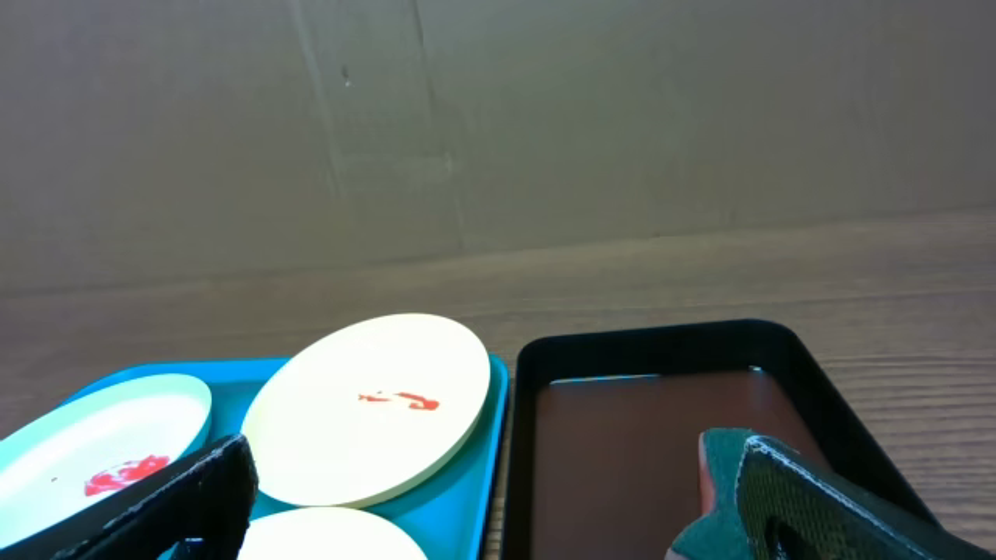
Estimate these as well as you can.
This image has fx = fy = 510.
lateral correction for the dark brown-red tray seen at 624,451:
right
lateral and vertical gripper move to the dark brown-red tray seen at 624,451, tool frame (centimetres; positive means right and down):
8, 16
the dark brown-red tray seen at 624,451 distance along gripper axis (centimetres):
17
